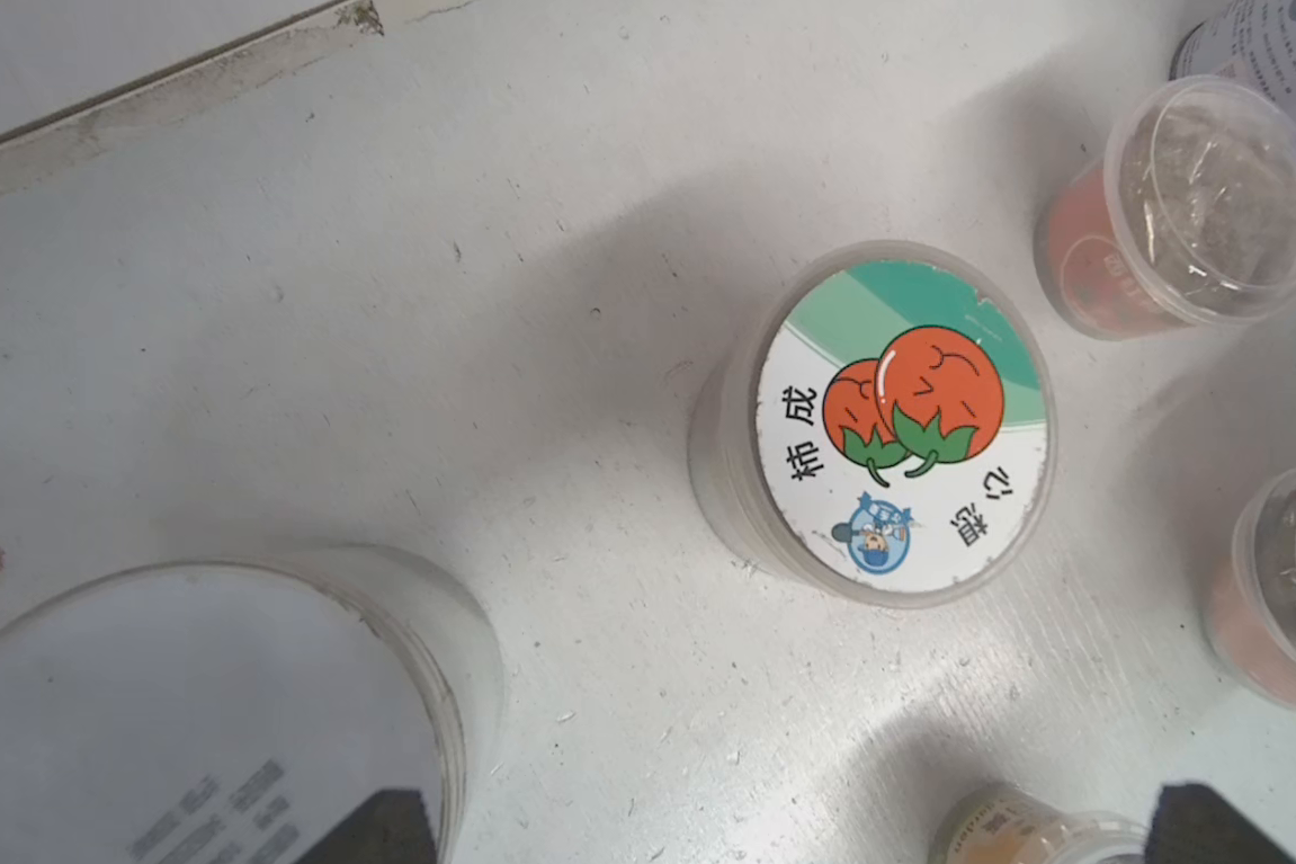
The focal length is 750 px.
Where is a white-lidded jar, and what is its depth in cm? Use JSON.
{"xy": [873, 425], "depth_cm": 18.0}
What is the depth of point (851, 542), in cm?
17.4
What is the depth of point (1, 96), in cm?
16.3
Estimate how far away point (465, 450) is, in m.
0.237
